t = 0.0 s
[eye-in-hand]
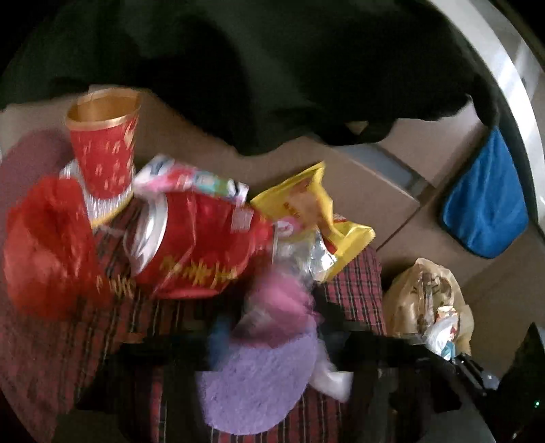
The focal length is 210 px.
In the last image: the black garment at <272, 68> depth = 9.5 centimeters
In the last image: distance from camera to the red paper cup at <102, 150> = 10.4 centimeters
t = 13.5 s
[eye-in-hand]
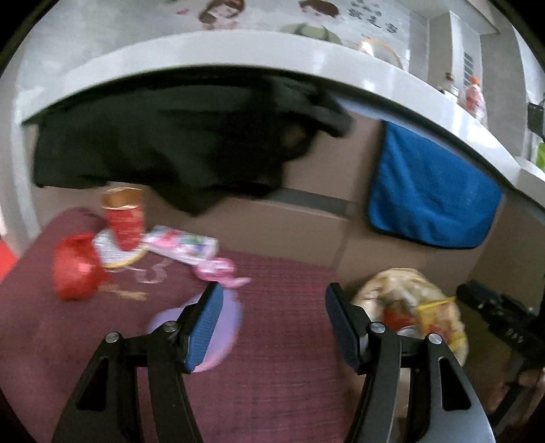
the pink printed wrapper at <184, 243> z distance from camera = 29.4 centimeters
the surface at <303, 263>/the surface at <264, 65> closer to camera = the surface at <264, 65>
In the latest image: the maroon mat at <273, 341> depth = 21.7 centimeters
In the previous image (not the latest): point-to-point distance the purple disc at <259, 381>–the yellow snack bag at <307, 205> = 14.7 centimeters
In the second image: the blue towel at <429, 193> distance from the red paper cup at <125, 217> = 45.0 centimeters
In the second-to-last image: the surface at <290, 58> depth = 9.6 centimeters
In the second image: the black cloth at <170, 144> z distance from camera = 21.3 centimeters
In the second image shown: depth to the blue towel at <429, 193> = 25.8 centimeters
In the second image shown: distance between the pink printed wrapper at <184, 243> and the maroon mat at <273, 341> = 18.8 centimeters
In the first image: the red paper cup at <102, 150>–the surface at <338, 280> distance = 24.7 centimeters
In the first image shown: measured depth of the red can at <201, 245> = 13.0 centimeters
